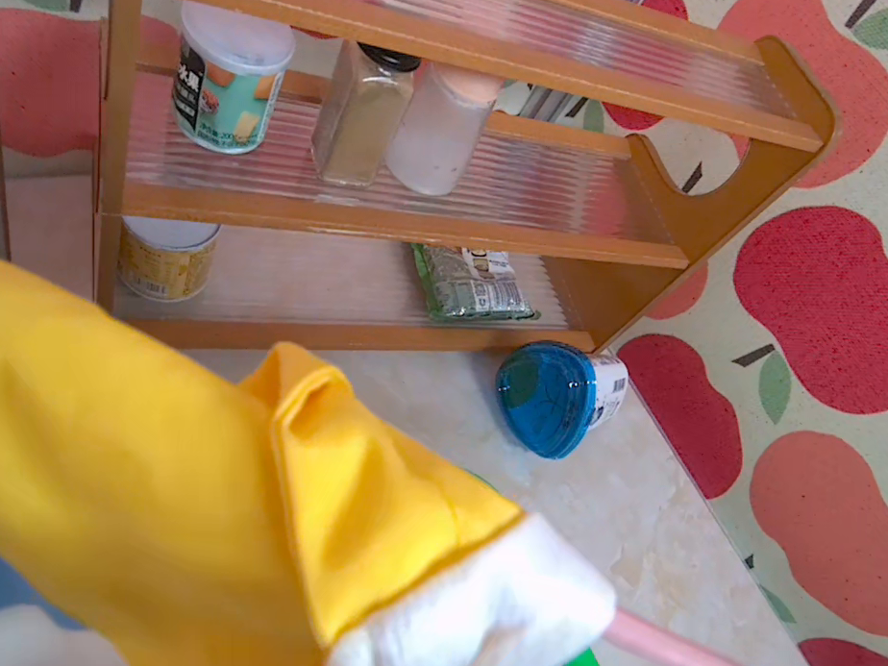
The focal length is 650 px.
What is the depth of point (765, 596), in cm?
68.5
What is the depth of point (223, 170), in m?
0.41
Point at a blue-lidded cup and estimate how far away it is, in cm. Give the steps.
Pixel: (562, 388)
Endpoints: (512, 430), (592, 354)
Apparent size = √((592 − 512)² + (430 − 354)²) = 110 px
True size ≈ 10.0 cm
Depth = focal length × true size / apparent size = 650 × 10.0 / 110 = 59.1 cm
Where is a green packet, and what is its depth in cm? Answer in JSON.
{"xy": [473, 292], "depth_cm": 61.8}
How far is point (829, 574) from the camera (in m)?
0.62
